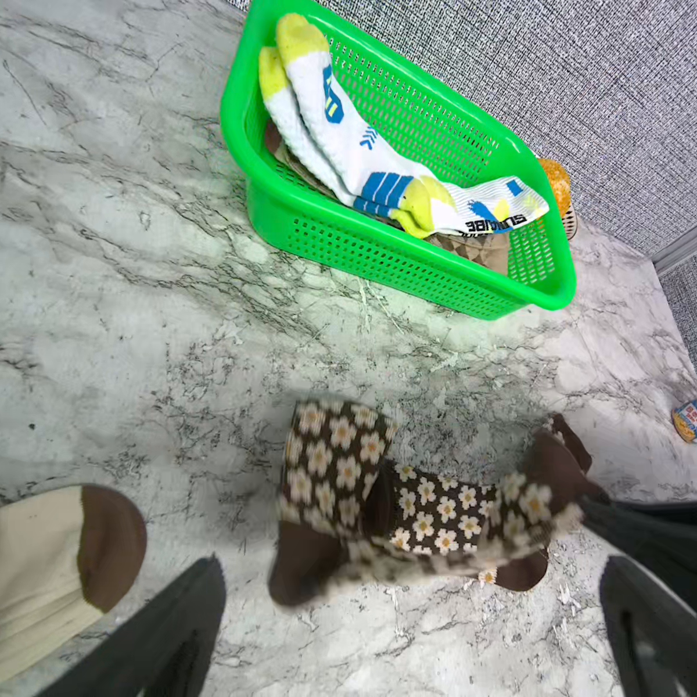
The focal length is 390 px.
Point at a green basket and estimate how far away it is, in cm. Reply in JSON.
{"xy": [437, 129], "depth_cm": 48.9}
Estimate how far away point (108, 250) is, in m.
0.28
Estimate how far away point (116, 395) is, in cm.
25.0
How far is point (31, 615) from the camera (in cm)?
19.5
